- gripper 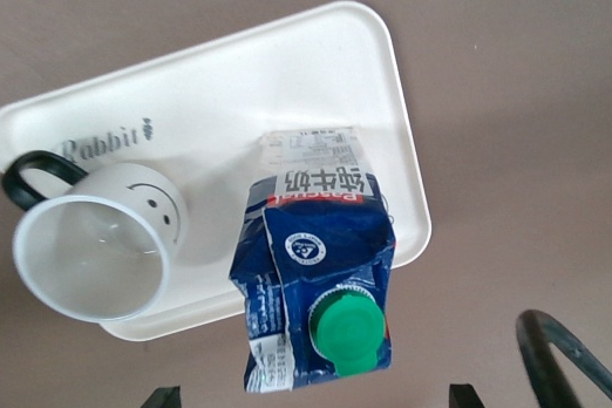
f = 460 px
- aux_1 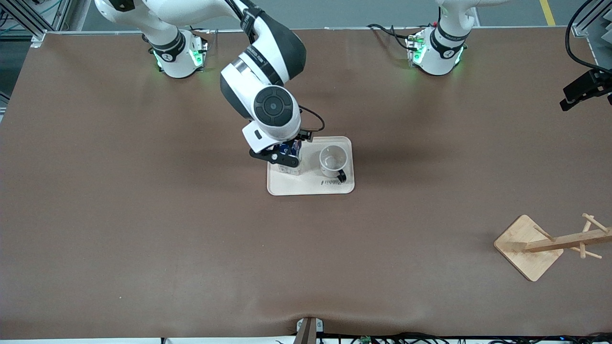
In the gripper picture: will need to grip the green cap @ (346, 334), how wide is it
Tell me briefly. Looks like 1.2 in.
